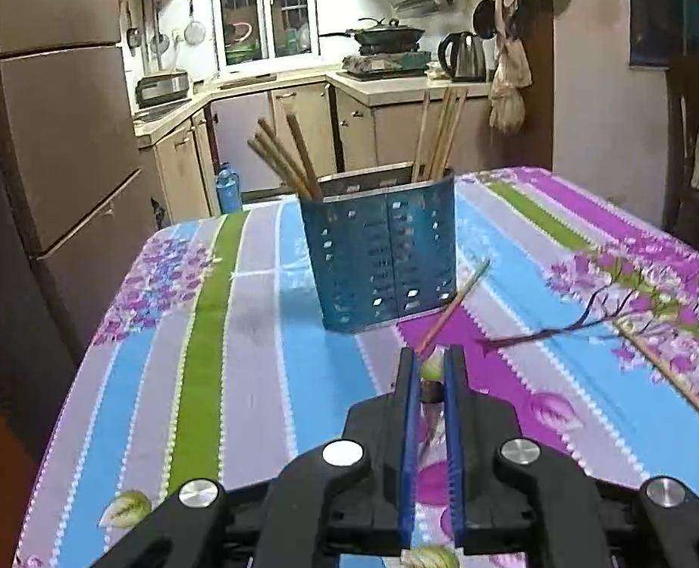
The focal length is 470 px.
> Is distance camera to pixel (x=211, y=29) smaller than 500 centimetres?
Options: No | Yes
Yes
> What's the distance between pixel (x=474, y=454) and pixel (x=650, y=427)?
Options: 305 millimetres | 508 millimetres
305 millimetres
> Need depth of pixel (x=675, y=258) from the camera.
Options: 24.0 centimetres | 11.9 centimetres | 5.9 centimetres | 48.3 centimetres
48.3 centimetres
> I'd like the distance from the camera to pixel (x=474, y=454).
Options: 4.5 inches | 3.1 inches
3.1 inches
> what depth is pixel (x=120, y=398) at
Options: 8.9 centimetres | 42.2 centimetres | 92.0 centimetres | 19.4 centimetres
42.2 centimetres
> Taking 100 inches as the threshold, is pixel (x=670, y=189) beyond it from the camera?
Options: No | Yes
No
